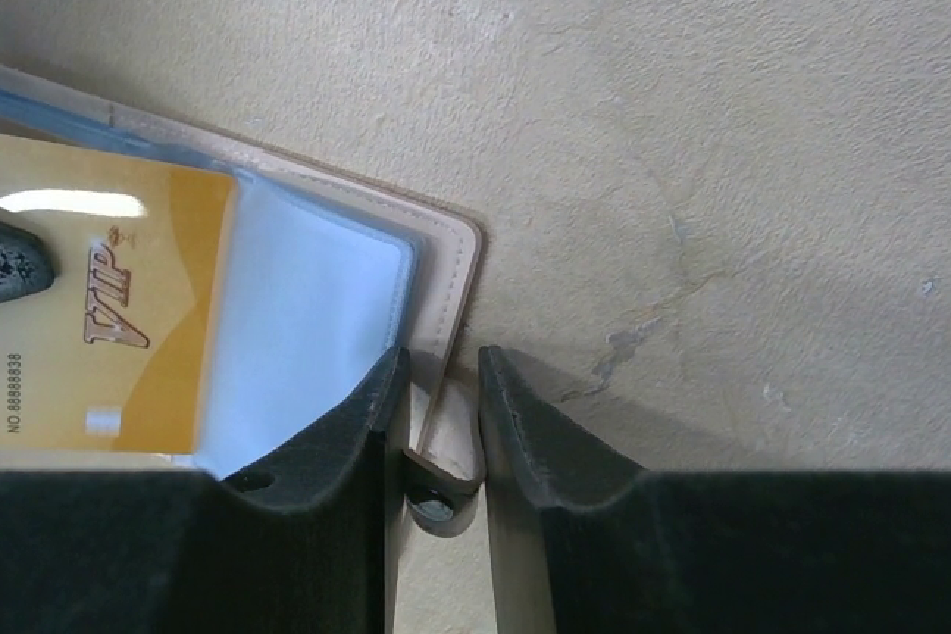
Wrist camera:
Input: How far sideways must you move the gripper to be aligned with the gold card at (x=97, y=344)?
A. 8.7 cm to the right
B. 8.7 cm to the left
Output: B.
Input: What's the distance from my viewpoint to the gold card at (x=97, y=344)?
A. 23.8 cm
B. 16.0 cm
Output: B.
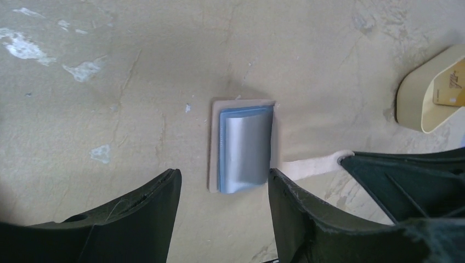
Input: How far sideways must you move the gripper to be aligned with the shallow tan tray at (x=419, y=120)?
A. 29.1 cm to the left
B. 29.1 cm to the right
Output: B.
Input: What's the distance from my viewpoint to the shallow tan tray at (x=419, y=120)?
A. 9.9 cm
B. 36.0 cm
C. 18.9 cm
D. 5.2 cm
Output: B.
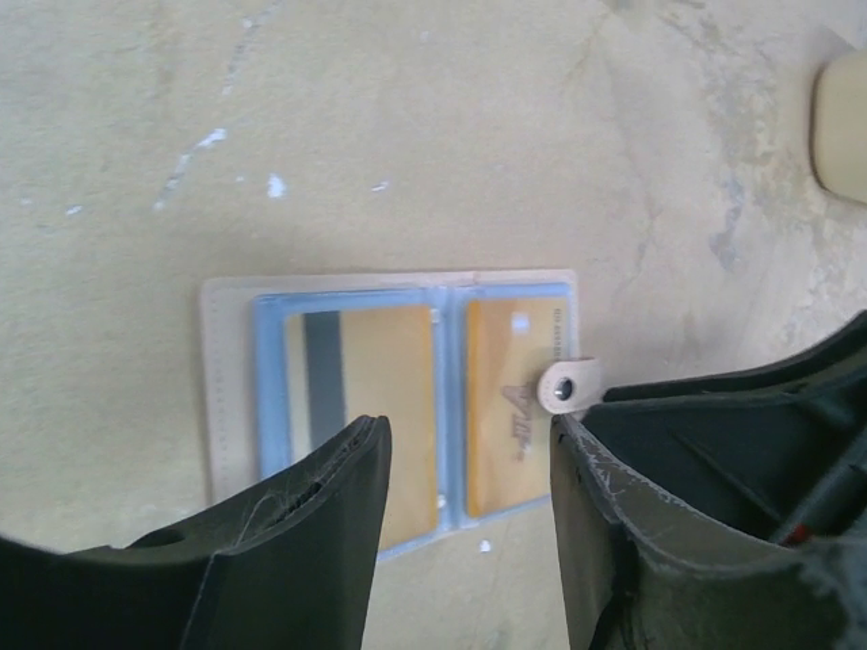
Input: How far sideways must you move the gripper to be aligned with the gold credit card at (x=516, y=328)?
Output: 1.5 cm to the right
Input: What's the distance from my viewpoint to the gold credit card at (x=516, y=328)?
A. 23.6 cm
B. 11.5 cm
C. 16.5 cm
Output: A.
